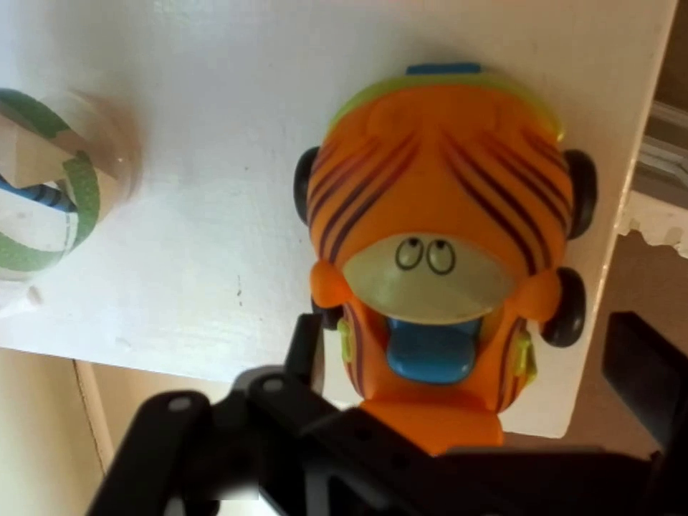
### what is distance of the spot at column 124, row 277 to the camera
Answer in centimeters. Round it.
25cm

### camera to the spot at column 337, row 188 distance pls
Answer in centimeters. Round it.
15cm

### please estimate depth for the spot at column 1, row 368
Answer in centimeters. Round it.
51cm

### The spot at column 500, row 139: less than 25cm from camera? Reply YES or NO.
YES

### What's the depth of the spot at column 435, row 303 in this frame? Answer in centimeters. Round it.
14cm

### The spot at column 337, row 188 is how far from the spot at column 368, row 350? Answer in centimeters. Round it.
6cm

